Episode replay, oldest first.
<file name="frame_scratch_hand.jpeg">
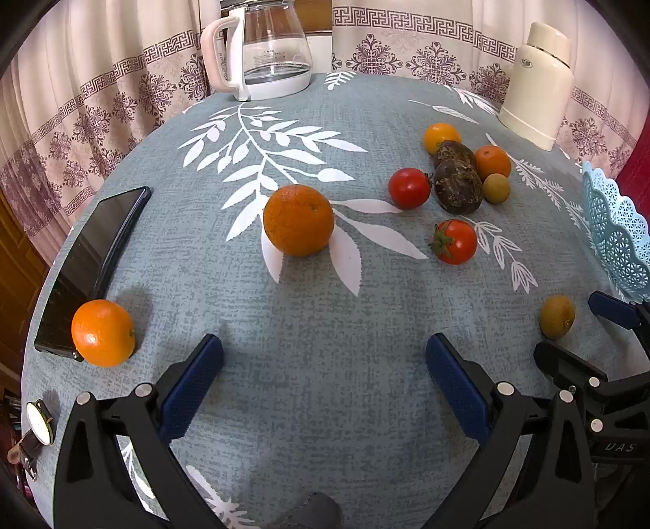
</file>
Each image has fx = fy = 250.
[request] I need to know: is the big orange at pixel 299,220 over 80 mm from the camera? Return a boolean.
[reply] True
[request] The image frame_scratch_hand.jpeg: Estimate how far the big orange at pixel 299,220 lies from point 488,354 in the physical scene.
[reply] 121 mm.
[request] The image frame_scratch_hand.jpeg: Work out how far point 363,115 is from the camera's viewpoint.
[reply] 262 mm.
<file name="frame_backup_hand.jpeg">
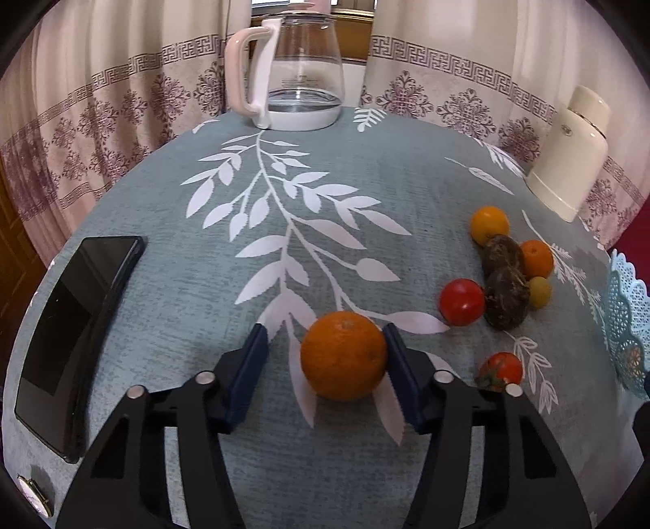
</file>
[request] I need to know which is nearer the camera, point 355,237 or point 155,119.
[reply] Point 355,237.
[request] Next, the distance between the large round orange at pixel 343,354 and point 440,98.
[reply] 576 mm.
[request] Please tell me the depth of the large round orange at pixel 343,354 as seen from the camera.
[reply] 91 mm.
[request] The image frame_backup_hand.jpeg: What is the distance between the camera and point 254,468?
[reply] 80 mm.
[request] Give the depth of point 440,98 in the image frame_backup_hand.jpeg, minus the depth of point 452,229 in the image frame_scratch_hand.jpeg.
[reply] 287 mm.
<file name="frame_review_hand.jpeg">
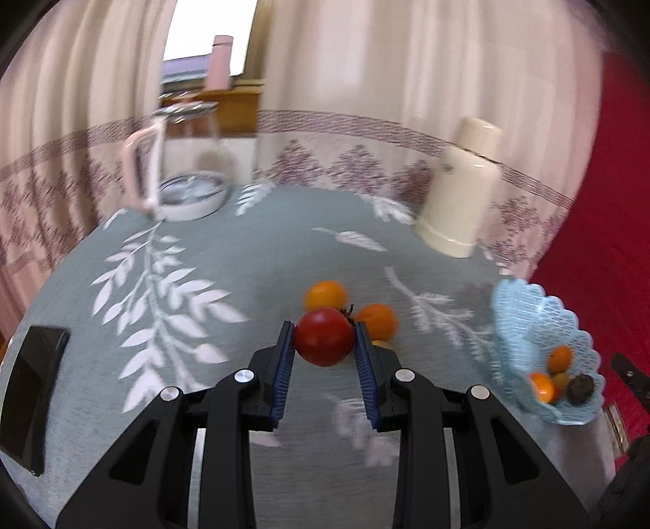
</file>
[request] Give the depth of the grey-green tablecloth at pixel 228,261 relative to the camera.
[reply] 292 mm.
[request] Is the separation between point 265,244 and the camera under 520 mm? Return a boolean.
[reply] True
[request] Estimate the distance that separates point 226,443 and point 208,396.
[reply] 27 mm.
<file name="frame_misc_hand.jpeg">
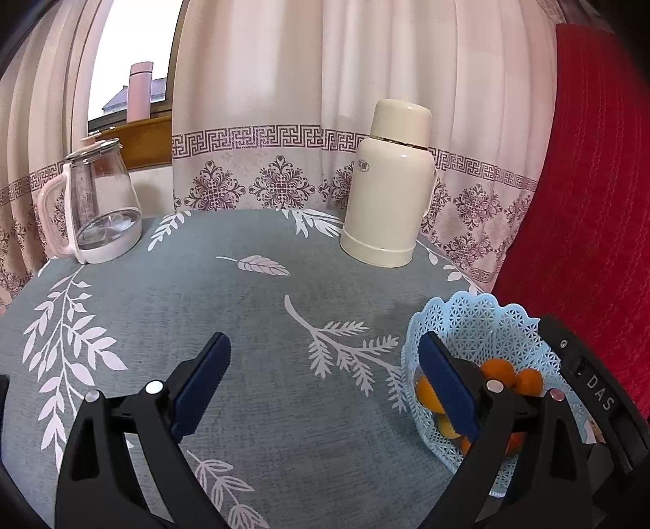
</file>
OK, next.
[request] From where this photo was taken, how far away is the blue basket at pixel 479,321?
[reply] 234 mm.
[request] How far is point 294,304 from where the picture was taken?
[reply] 273 mm.
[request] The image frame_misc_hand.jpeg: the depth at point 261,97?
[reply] 424 mm.
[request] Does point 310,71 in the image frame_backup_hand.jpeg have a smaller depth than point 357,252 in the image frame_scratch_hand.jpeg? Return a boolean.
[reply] False
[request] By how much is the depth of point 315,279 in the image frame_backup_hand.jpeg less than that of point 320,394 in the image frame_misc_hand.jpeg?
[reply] 35 mm.
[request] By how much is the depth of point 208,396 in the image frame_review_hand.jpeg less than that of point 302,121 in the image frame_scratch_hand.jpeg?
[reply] 179 mm.
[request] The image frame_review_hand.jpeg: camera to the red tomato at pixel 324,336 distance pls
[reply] 108 mm.
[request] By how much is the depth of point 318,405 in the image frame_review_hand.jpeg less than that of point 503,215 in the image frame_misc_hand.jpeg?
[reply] 558 mm.
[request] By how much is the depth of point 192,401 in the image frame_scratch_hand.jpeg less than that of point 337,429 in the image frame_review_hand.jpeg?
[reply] 83 mm.
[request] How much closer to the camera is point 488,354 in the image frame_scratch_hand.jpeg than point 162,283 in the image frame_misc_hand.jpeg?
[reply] 169 mm.
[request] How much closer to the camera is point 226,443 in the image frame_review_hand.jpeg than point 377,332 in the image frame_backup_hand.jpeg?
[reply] 51 mm.
